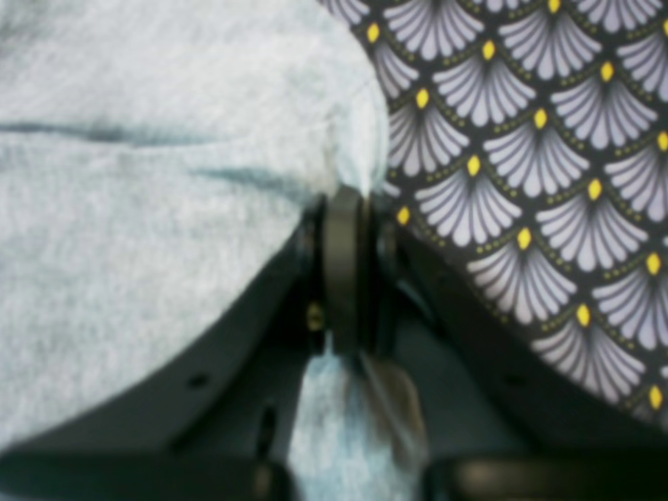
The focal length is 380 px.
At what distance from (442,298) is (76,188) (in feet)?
0.412

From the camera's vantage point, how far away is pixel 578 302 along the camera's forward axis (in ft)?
0.465

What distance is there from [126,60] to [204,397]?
13.9 centimetres

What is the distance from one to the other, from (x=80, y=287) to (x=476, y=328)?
0.127 meters

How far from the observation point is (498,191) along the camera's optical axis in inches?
5.77

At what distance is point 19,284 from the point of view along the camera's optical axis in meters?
0.132

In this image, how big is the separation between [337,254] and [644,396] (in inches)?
5.40

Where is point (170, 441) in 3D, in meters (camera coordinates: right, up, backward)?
(-0.020, -0.024, -0.049)

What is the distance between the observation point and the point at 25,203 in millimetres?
133

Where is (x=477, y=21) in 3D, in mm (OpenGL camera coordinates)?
(59, 94, -151)

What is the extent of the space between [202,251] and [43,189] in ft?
0.184

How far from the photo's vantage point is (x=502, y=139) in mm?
148

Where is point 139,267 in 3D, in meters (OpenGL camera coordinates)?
(-0.065, -0.006, -0.132)

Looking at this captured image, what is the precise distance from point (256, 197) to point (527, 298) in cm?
10.8

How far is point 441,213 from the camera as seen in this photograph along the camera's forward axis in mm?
147

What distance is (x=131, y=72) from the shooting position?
14.1 centimetres

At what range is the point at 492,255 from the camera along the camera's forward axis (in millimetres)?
145

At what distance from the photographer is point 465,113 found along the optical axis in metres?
0.149
